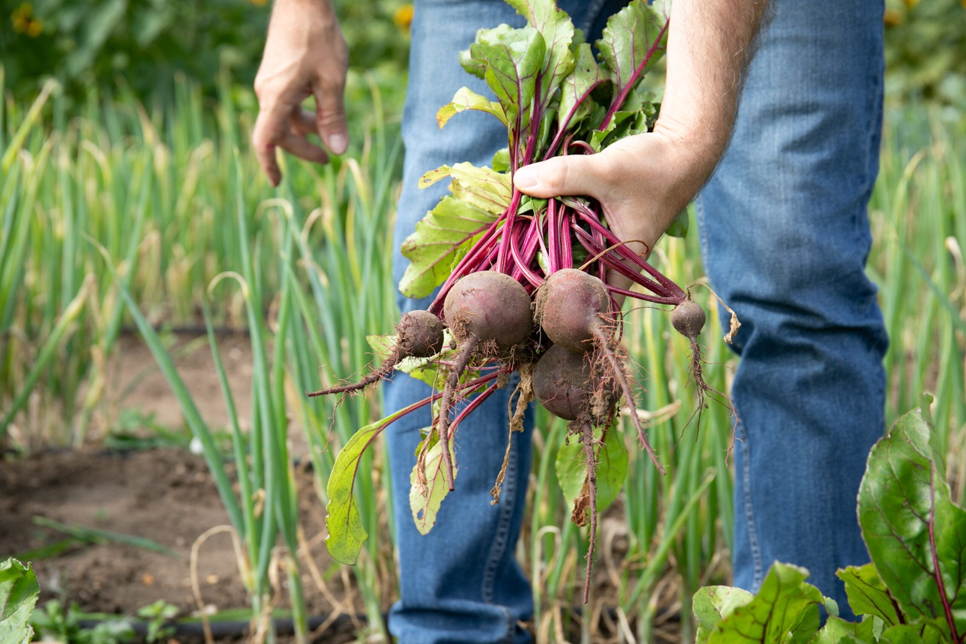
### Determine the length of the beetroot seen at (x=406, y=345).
11.5 cm

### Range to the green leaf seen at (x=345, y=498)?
96.9 cm

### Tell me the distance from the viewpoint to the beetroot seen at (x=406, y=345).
95.1 cm

